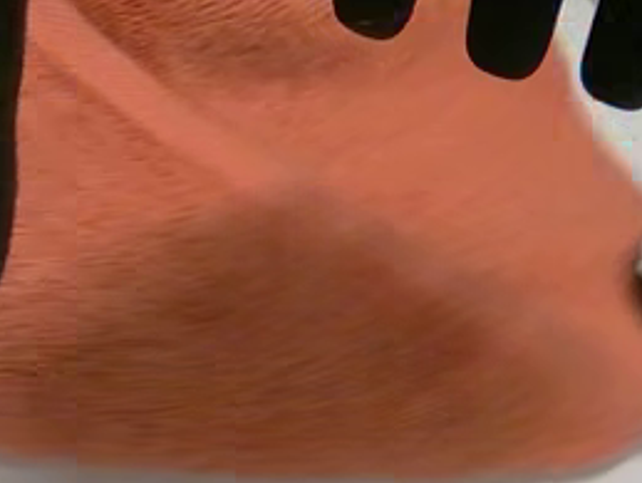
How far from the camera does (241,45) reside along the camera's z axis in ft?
1.06

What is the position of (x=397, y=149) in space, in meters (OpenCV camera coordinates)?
(0.026, -0.030, 0.329)

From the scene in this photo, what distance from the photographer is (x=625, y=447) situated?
27.9 centimetres

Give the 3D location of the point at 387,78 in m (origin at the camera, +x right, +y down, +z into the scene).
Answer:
(0.025, -0.059, 0.356)

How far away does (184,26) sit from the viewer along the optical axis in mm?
314

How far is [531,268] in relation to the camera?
0.32 m

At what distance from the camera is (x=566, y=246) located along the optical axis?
1.116 feet

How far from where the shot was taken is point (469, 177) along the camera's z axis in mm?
339

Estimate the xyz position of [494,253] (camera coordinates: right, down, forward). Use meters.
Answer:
(0.056, 0.004, 0.312)

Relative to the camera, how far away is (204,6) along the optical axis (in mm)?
319

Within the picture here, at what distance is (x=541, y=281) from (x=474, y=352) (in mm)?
54

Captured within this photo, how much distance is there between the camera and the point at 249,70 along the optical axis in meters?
0.32

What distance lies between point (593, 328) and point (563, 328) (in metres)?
0.02

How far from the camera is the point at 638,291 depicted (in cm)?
34.9
